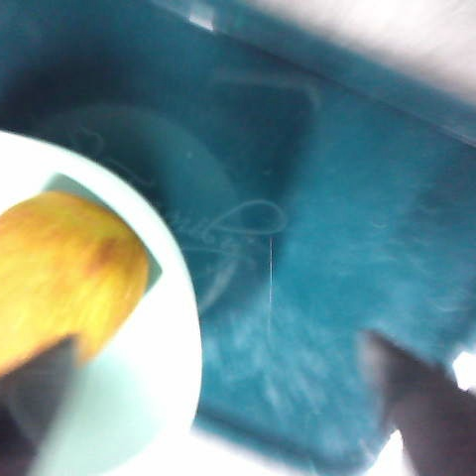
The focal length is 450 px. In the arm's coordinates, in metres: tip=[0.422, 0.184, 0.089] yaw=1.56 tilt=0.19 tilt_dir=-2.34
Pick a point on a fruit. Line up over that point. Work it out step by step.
Fruit: at (57, 270)
Spot straight below the gripper: (241, 285)
Error right in the image ~ -0.046 m
Error up in the image ~ 0.020 m
Image right, in the arm's axes = (cos(yaw), sin(yaw)) = (cos(1.56), sin(1.56)) = (0.011, 1.000)
Image up, in the arm's axes = (-sin(yaw), cos(yaw)) = (-1.000, 0.011)
Move = error right * image right + error up * image up = -0.046 * (0.011, 1.000) + 0.020 * (-1.000, 0.011) = (-0.021, -0.046) m
Goal = tip + move = (0.422, 0.184) + (-0.021, -0.046) = (0.401, 0.138) m
Distance to move = sqrt((-0.021)**2 + (-0.046)**2) = 0.051 m
Lined up before moving (within 0.02 m)? 0.051 >= 0.02, so no
